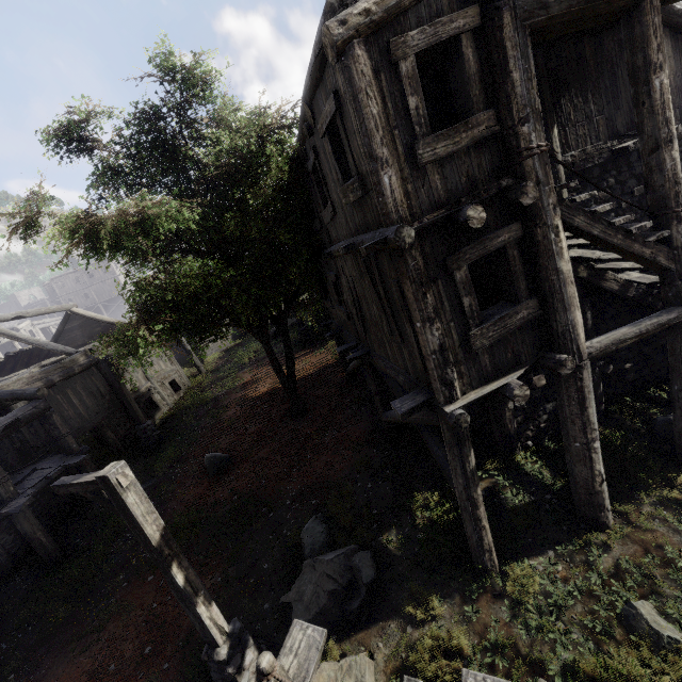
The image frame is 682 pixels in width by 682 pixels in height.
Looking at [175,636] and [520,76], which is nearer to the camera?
[520,76]

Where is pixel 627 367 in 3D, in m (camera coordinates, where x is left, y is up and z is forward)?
(-7.22, -0.66, 8.60)

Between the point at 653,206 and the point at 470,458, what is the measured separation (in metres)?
5.18

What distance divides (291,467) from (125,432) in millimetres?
11015

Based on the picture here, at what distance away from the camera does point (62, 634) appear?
8539 millimetres

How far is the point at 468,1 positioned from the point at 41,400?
16003mm

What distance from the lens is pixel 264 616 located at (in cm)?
714

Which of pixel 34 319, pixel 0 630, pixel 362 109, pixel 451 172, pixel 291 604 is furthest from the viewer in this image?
pixel 34 319

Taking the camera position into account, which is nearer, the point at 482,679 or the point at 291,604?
the point at 482,679

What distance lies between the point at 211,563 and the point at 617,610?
8.64 meters

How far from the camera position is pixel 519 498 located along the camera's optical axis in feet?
24.2

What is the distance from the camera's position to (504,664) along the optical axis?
509cm

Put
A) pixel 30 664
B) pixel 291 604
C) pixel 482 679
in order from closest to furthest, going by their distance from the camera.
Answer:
pixel 482 679 < pixel 291 604 < pixel 30 664

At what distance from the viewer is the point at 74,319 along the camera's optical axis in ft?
71.4

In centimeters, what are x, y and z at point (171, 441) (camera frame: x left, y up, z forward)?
(805, -477, 1614)

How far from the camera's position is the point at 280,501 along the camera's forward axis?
10.1m

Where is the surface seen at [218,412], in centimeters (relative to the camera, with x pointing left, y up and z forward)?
(621, -366, 1736)

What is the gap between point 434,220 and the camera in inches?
186

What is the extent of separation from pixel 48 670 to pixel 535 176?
1400 centimetres

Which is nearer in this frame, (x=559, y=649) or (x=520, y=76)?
(x=520, y=76)

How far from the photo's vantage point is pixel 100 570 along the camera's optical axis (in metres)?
9.73

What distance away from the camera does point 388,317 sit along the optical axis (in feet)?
21.5

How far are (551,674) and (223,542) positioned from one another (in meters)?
7.84
